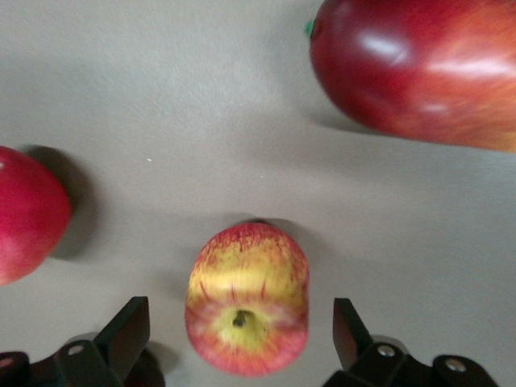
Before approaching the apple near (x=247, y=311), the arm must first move 0 cm to the right and 1 cm up.
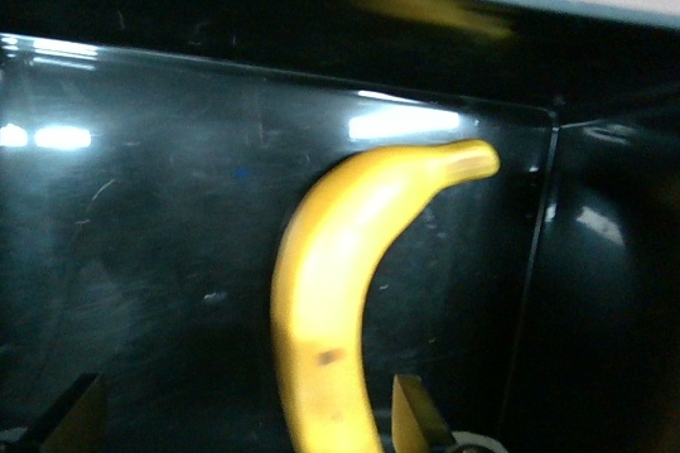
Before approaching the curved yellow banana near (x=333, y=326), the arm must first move 3 cm to the right and 2 cm up.
